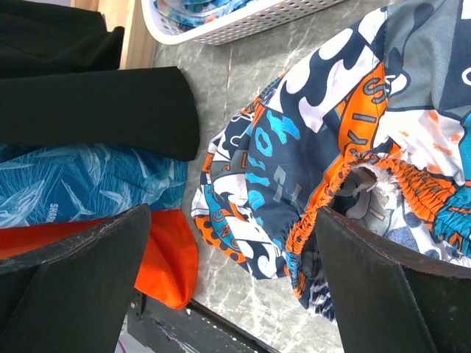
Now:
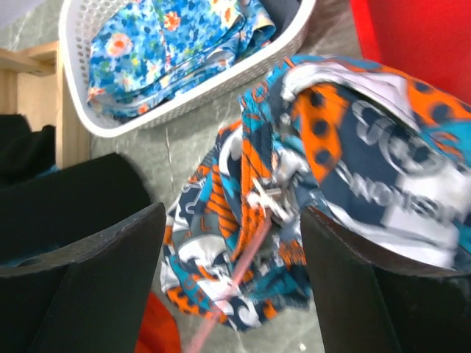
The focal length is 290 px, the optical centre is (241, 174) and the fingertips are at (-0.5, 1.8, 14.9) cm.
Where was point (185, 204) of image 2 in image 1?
[231, 136]
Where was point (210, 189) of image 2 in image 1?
[257, 125]
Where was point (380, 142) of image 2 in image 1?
out of view
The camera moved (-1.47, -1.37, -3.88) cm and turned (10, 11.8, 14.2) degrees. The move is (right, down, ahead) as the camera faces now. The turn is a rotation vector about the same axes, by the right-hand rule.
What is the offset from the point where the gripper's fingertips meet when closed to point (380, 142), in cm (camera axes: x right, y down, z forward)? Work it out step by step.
Same point in image 1: out of view, so can't triangulate
Depth by eye ≈ 18.0 cm
Right of the camera = (x − centre x) × depth / focal length = (380 − 241) × 18.0 / 290 = 8.6 cm
Down from the camera = (y − centre y) × depth / focal length = (142 − 174) × 18.0 / 290 = -2.0 cm
From the fingertips = (right, down, depth) − fingertips = (8.6, -2.0, 18.0) − (-0.5, 1.8, 14.9) = (9.1, -3.8, 3.1) cm
Is that point where the fingertips would close? no
